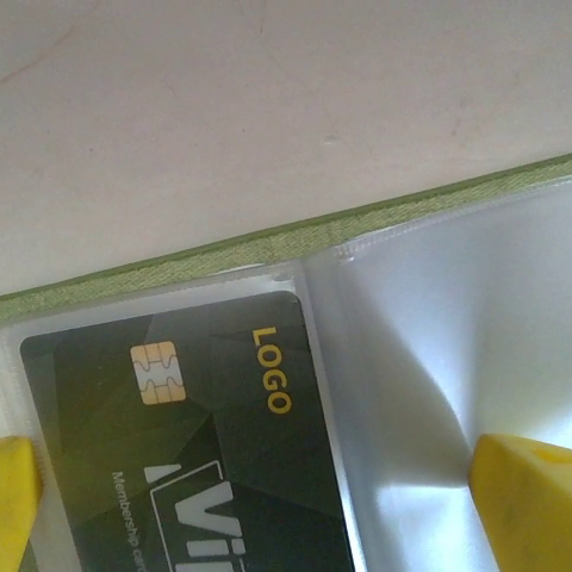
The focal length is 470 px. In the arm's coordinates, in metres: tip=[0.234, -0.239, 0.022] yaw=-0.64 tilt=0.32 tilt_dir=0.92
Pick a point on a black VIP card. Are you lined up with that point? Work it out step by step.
Black VIP card: pixel (181, 416)
Going straight down, the gripper lands at: (255, 456)
Error right in the picture ~ -0.014 m
Error up in the picture ~ 0.008 m
Picture right, in the arm's axes = (cos(yaw), sin(yaw)) = (cos(-0.64), sin(-0.64)) = (0.802, -0.597)
Picture up, in the arm's axes = (-sin(yaw), cos(yaw)) = (0.597, 0.802)
Move = error right * picture right + error up * picture up = -0.014 * (0.802, -0.597) + 0.008 * (0.597, 0.802) = (-0.006, 0.015) m
Target = tip + move = (0.234, -0.239) + (-0.006, 0.015) = (0.228, -0.224) m
Length of the move = sqrt((-0.006)**2 + 0.015**2) = 0.016 m
Lined up (within 0.02 m)? 0.016 < 0.02, so yes
